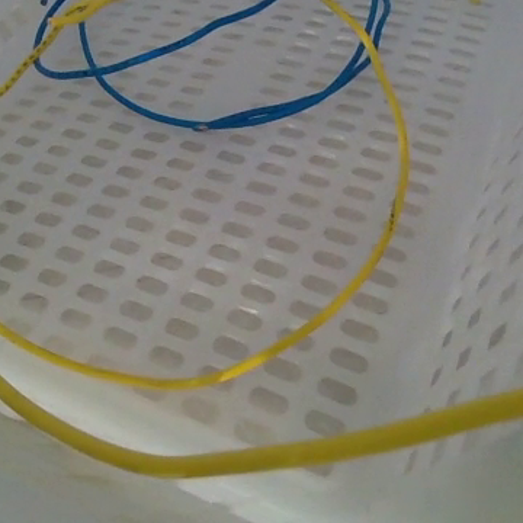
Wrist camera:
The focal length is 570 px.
Relative to the gripper, is the white basket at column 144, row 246 on the left?
yes

How far past the fingertips, in the pointing direction, is the white basket? A rough figure will do.
About 9 cm, forward only.

